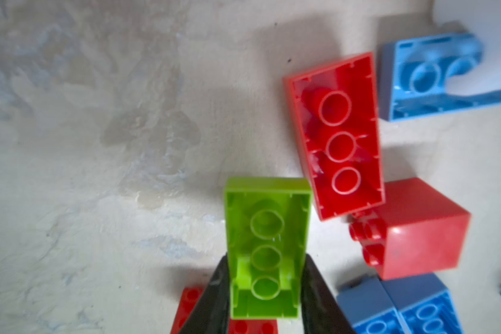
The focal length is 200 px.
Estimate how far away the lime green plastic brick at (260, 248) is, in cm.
7.9
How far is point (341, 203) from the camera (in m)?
0.097
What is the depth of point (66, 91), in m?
0.092
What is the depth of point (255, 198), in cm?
7.7
